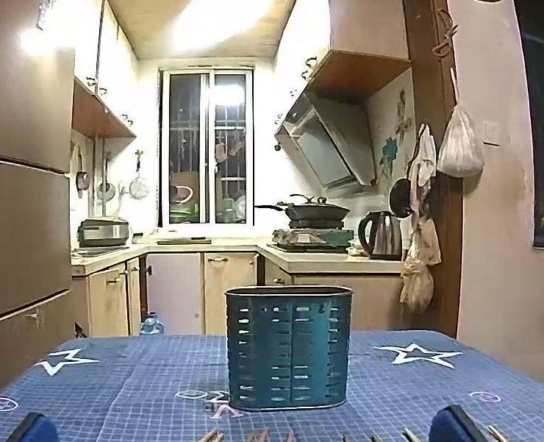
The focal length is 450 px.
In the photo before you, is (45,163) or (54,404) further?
(45,163)

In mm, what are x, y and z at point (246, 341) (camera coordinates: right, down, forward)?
(-29, 137, 504)

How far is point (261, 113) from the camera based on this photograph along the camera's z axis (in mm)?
3733

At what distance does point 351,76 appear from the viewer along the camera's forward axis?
2099 millimetres

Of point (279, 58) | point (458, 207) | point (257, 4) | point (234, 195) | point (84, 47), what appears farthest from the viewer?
point (234, 195)

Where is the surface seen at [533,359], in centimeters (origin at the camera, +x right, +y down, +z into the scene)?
(108.9, 52.5, 157.4)

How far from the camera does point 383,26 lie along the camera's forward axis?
1.811 meters

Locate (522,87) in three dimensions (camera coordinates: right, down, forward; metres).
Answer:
(1.012, -0.578, 1.586)

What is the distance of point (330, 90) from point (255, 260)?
1335 mm

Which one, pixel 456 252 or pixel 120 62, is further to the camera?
pixel 120 62

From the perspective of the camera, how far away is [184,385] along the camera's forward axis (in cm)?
58.2

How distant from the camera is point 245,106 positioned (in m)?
3.755

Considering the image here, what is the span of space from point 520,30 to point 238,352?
1.940 m

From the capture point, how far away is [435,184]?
1598mm

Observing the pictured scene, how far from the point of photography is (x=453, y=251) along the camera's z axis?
61.11 inches

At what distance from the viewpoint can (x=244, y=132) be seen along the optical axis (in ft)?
12.338

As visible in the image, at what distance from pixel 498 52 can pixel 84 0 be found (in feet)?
6.308

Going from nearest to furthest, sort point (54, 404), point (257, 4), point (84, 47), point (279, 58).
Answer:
1. point (54, 404)
2. point (84, 47)
3. point (257, 4)
4. point (279, 58)

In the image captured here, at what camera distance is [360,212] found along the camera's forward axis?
2629mm

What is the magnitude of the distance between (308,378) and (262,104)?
3.428 metres

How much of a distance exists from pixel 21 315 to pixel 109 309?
1062 mm

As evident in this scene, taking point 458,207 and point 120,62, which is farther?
point 120,62

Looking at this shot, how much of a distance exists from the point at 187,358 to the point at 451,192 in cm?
119.9
